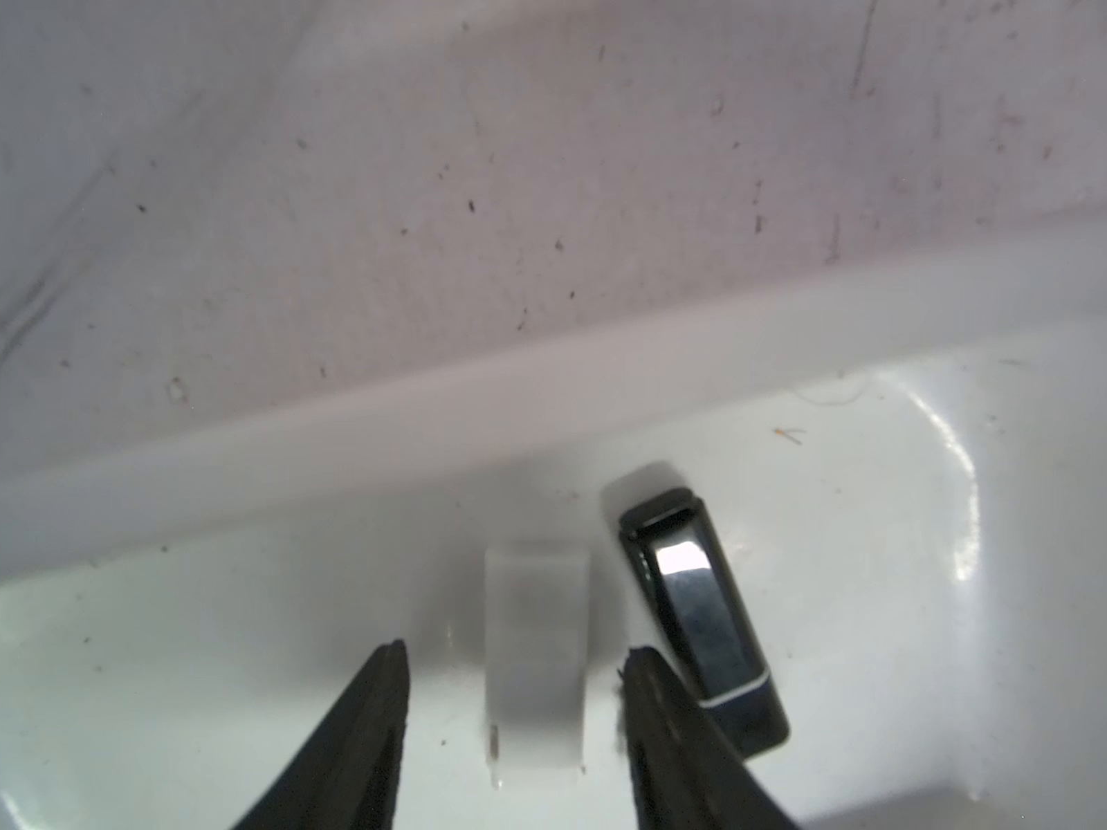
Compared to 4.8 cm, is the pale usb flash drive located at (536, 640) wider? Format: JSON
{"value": false}

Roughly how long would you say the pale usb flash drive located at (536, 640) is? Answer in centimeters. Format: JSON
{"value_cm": 4.9}

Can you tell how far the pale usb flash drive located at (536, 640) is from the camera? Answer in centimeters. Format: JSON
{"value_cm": 9.6}

